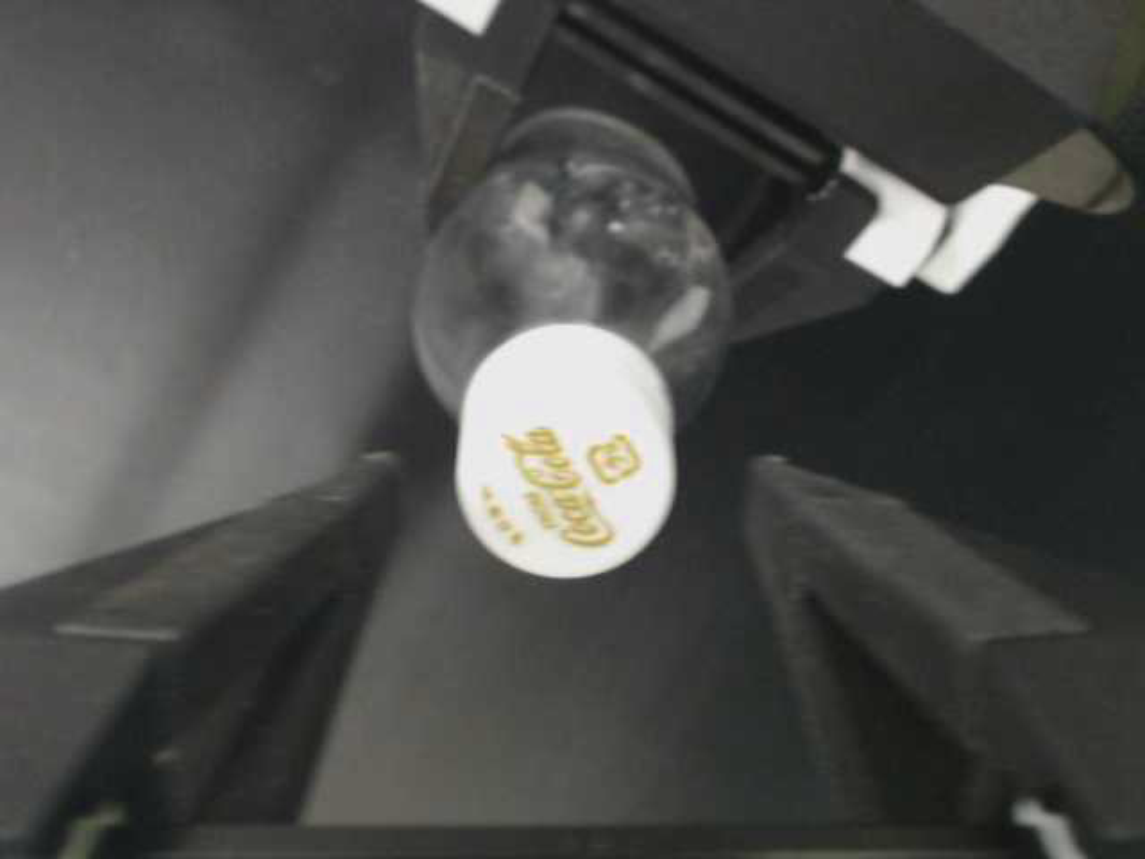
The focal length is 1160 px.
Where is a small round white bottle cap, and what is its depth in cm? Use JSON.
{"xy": [566, 455], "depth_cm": 16.2}
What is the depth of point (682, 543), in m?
0.384
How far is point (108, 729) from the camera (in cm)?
8.1
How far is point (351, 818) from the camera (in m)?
0.425
